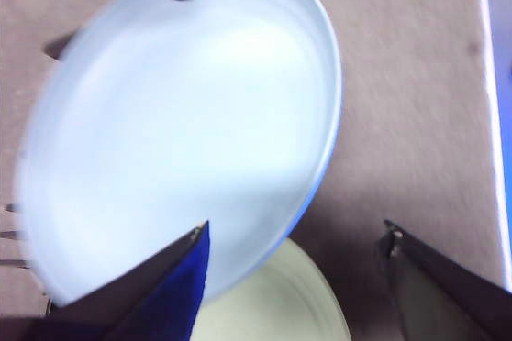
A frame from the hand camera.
The lateral correction needed for the plate @ (188, 112) is to the left.
To be level with the plate @ (188, 112), the gripper must still advance 13.3 cm.
